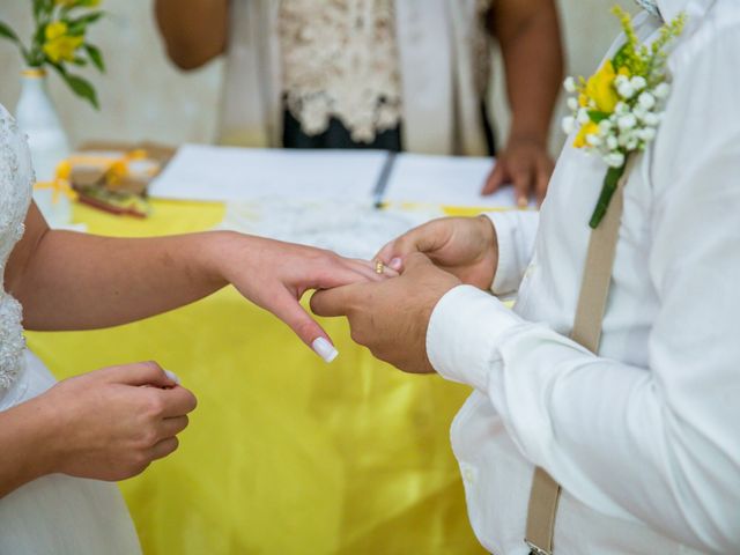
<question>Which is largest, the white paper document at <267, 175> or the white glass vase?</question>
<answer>the white paper document</answer>
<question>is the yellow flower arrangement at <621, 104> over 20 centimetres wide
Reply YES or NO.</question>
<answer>NO</answer>
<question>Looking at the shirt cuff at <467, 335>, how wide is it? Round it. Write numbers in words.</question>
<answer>eight centimetres</answer>
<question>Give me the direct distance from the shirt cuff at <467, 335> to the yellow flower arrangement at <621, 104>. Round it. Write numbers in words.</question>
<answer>twenty-three centimetres</answer>
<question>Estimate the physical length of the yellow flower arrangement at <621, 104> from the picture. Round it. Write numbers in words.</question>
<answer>eighteen centimetres</answer>
